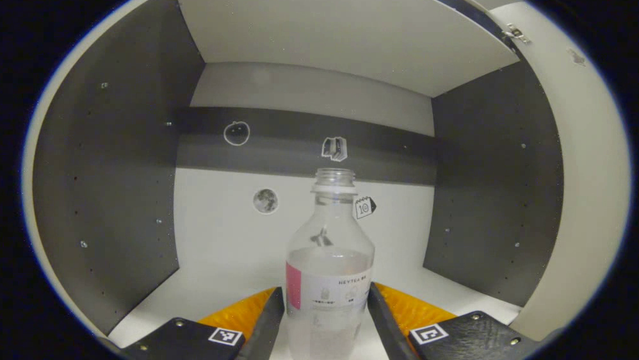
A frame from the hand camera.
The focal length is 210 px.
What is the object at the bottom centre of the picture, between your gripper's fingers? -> A clear plastic bottle
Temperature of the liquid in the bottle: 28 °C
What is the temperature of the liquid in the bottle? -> The liquid in the bottle is at 28 °C.
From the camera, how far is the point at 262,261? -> The point at 262,261 has a depth from the camera of 31.7 centimetres.
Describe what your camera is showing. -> A gripper with orange and black fingers holds an open clear bottle with a pink and white label in front of a white and dark grey cabinet interior with a few stickers on its back.
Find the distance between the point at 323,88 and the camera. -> In this image, the depth of the point at 323,88 is roughly 35.3 centimetres.
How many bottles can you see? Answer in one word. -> One
